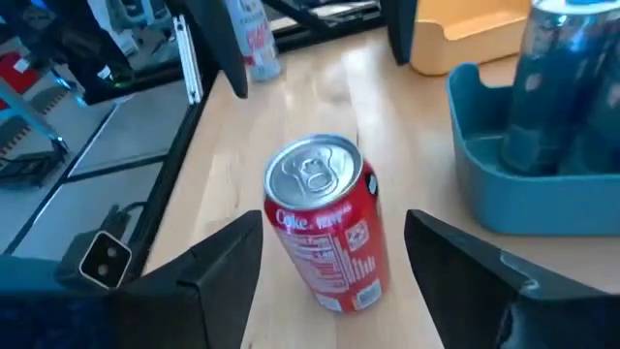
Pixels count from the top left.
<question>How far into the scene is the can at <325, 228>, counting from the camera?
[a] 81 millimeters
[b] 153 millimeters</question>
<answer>[b]</answer>
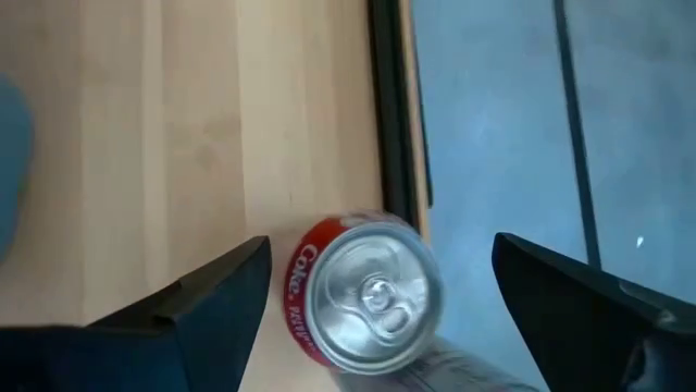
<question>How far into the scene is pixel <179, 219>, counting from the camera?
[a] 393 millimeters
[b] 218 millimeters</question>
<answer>[b]</answer>
